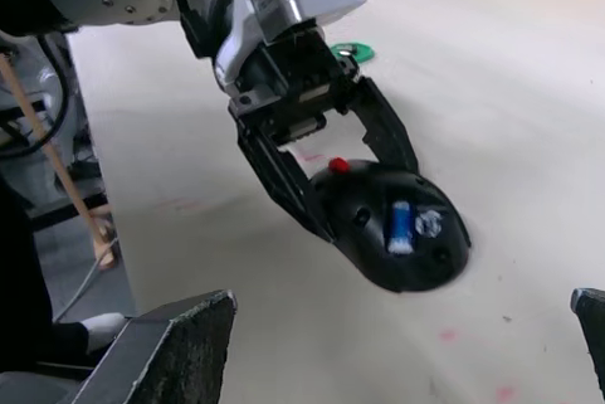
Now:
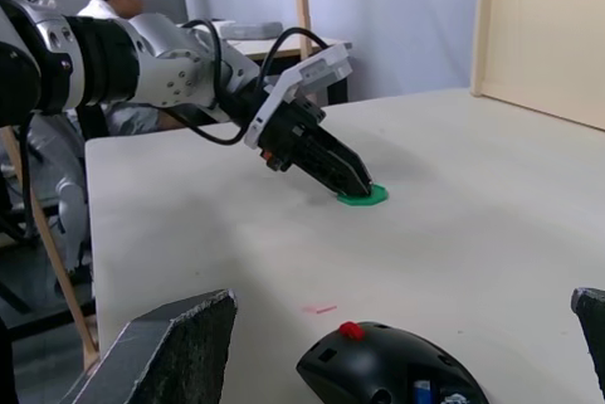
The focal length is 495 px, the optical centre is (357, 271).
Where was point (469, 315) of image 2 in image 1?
[449, 157]
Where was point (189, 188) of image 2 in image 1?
[177, 56]
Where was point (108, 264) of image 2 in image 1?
[109, 130]
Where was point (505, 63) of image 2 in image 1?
out of view
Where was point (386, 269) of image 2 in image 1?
hidden
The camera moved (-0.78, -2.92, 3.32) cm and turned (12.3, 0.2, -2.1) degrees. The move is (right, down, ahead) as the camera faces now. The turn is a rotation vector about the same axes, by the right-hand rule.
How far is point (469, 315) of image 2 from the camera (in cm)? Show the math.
Same point in image 1: (449, 157)
Lens distortion: small
Without the rotation = (449, 157) rotated by (-12.3, -0.2, 2.1) degrees = (447, 269)
Parallax in y = 269 − 315 = -46 px
Pixels from centre = 269 − 271 = -2 px
Depth = (focal length × move down − pixels from centre × move ahead) / parallax = (495 × (-2.92) − (-2) × 3.32) / (-46) = (-1445.4 − (-6.64)) / (-46) = -1438.76 / (-46) = 31.3 cm
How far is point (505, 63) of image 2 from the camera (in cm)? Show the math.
Same point in image 1: out of view, so can't triangulate
Estimated depth ≈ 74.2 cm
